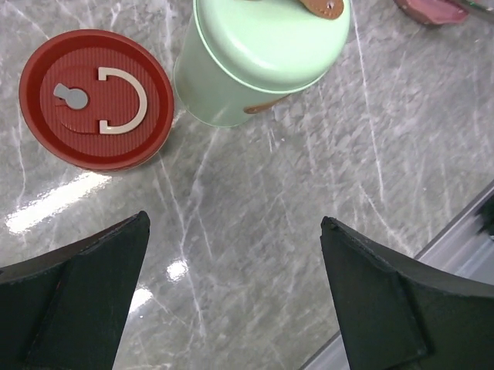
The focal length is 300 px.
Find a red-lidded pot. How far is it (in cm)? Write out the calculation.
Pixel: (96, 99)
Opposite edges: (66, 161), (127, 38)
Apparent size = √((127 − 66)² + (161 − 38)²) = 137 px
True size ≈ 11.4 cm
Depth = focal length × true size ÷ apparent size = 300 × 11.4 ÷ 137 = 25.0 cm
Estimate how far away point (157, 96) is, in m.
0.265
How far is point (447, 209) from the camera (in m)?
0.468
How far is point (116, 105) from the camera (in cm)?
24.9
